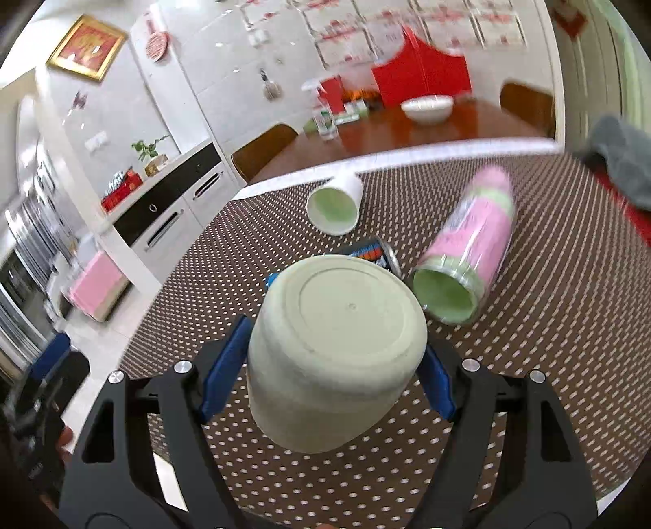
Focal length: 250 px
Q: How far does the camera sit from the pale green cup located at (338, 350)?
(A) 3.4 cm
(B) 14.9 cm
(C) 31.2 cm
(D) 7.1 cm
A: D
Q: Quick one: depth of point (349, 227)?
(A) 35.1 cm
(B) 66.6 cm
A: A
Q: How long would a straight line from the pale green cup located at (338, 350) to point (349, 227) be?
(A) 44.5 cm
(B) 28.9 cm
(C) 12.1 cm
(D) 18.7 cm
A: B
